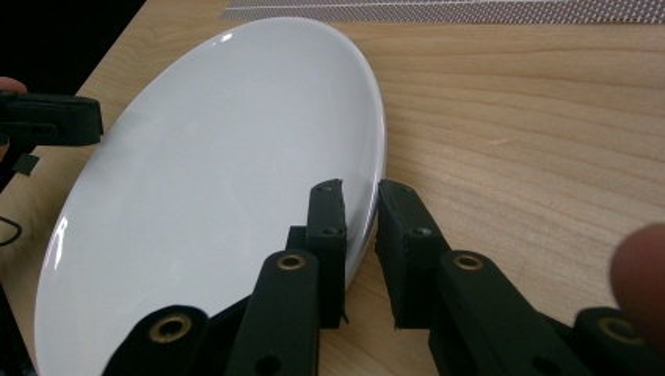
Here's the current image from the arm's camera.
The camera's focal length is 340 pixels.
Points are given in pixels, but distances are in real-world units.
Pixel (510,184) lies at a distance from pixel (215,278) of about 13.1 centimeters.
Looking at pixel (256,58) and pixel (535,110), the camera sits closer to pixel (535,110).
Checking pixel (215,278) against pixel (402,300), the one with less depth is pixel (402,300).
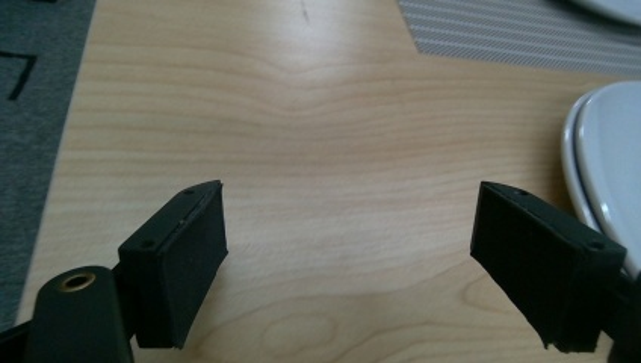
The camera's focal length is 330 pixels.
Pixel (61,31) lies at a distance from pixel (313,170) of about 113.7 centimeters.
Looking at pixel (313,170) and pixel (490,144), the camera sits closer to pixel (313,170).
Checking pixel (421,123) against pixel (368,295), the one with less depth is pixel (368,295).
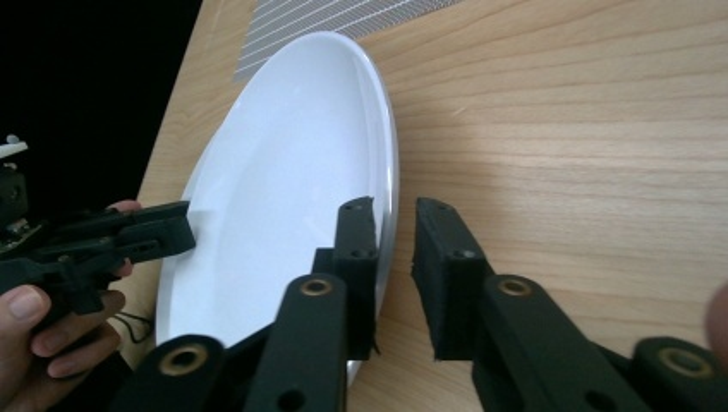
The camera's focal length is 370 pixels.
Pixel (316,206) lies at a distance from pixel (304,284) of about 12.5 centimeters.
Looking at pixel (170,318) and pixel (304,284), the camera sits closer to pixel (304,284).
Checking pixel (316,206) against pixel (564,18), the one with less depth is pixel (564,18).
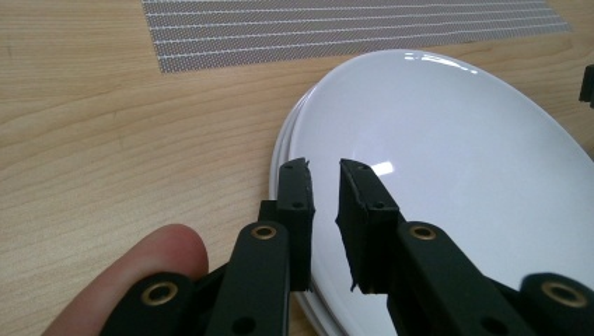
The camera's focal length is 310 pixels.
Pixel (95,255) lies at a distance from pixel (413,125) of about 18.7 centimeters.
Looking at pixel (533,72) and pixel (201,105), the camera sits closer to pixel (201,105).
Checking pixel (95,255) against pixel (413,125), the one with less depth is pixel (95,255).
